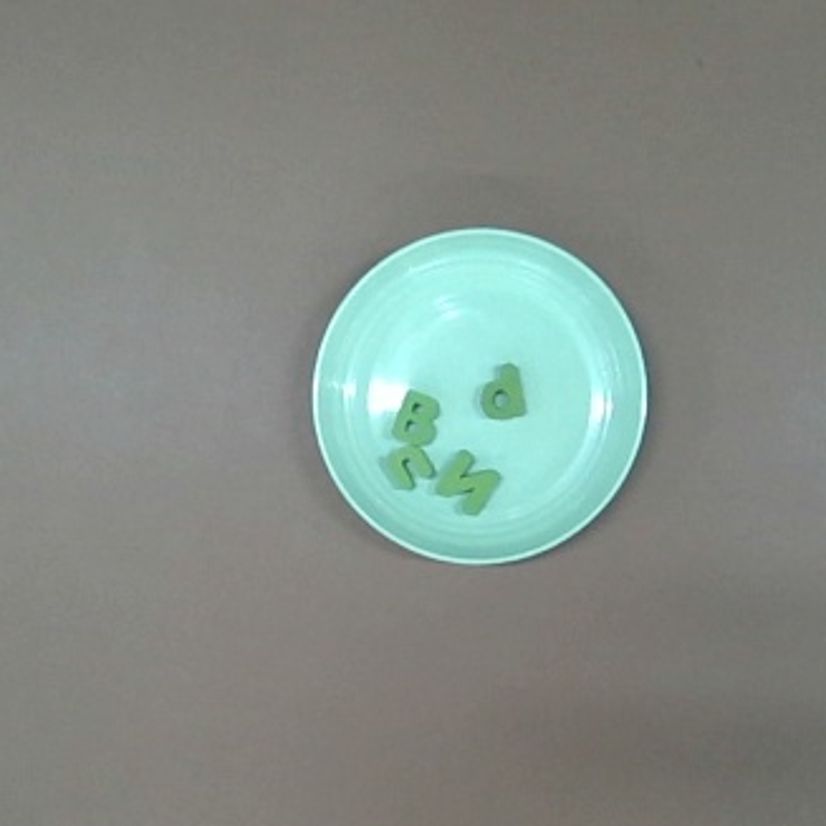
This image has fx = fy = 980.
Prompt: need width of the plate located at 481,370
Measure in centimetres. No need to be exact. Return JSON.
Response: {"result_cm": 20}

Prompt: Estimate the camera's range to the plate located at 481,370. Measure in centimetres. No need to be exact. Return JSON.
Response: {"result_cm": 61}

